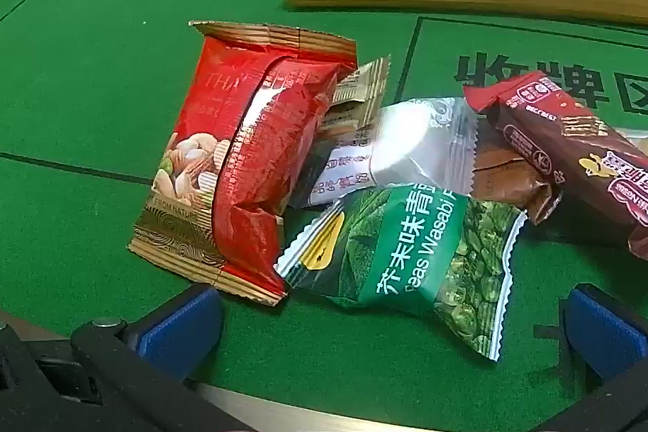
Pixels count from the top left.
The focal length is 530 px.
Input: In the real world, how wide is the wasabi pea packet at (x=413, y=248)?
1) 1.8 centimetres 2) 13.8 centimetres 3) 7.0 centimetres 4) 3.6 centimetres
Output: 4)
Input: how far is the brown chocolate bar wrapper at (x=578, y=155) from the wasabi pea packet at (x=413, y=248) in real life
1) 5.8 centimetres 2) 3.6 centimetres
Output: 1)
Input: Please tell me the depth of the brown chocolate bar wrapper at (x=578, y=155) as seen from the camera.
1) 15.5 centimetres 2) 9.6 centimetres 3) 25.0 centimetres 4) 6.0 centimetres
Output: 1)
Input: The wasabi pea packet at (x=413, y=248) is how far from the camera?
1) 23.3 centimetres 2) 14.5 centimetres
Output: 2)
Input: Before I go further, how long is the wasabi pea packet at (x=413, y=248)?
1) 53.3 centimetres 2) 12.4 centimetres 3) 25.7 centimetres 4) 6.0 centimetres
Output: 4)
